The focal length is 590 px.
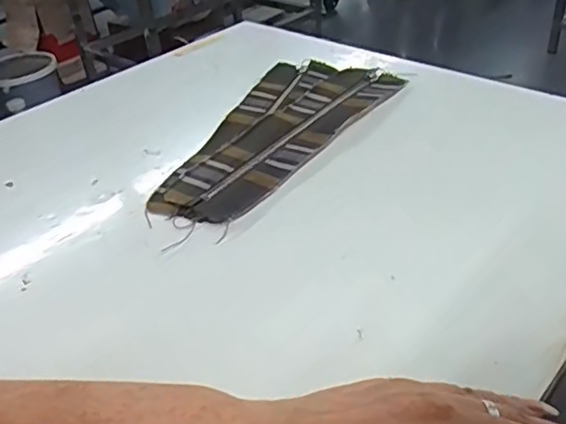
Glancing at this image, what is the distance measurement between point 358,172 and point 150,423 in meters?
0.293

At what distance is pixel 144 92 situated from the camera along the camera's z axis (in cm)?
61.2

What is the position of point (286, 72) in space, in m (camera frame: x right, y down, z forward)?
(0.003, -0.138, 0.581)

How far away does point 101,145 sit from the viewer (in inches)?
23.25

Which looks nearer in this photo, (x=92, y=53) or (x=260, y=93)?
(x=260, y=93)

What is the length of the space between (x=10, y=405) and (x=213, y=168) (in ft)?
0.834

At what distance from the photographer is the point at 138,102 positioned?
1.981ft

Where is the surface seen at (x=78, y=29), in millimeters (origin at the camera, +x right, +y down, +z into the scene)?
(-778, -696, 2238)

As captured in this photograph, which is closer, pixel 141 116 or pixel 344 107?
pixel 344 107

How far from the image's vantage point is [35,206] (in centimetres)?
52.3

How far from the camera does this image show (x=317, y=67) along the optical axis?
0.578 meters

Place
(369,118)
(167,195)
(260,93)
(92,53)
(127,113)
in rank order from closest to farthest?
(167,195), (369,118), (260,93), (127,113), (92,53)

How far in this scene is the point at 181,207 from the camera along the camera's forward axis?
0.413m

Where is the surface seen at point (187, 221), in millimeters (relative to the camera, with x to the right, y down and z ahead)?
(-65, 6, 401)

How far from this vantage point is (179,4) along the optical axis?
239.0cm

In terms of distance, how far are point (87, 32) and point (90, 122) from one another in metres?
1.892

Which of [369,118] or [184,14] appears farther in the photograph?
[184,14]

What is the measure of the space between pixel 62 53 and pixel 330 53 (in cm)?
177.8

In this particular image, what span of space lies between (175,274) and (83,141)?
262 mm

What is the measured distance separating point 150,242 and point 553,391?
249mm

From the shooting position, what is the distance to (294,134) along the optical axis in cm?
48.2

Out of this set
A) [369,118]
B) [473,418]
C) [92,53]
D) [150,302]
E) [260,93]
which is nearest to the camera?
[473,418]

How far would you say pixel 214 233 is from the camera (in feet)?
1.279
